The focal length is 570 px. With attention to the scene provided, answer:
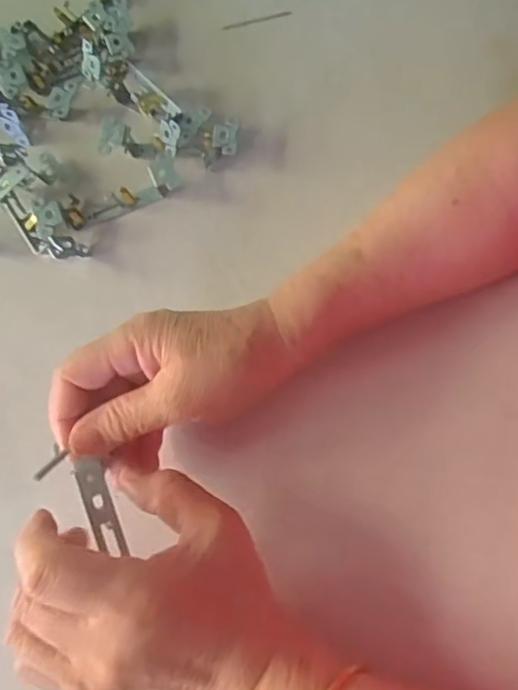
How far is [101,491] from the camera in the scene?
338mm

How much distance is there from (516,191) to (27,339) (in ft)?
1.153

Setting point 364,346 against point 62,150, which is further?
point 62,150

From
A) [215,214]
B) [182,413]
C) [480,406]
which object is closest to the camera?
[182,413]

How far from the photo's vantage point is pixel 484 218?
0.329m

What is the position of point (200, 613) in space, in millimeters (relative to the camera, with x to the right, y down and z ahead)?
(-25, 125, 297)

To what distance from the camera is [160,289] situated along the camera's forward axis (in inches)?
16.73

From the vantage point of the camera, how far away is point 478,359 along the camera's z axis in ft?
1.223

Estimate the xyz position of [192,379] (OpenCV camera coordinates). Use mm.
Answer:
(-33, 17, 320)

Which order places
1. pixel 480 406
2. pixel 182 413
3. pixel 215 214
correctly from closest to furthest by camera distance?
1. pixel 182 413
2. pixel 480 406
3. pixel 215 214

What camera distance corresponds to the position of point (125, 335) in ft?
1.110

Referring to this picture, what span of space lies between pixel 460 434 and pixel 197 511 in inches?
6.68

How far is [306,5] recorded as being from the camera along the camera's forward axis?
472 mm

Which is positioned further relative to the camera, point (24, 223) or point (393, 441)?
point (24, 223)

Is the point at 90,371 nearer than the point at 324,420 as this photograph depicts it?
Yes

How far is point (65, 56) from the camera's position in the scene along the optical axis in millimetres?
488

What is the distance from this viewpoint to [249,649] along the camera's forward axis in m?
0.304

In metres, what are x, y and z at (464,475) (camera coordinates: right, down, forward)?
(0.133, 0.083, 0.361)

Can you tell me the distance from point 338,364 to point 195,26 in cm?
32.9

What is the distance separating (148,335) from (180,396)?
4.1 cm

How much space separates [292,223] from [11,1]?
12.95 inches

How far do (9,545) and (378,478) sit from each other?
23.6 centimetres

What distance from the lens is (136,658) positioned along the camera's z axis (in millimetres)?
285
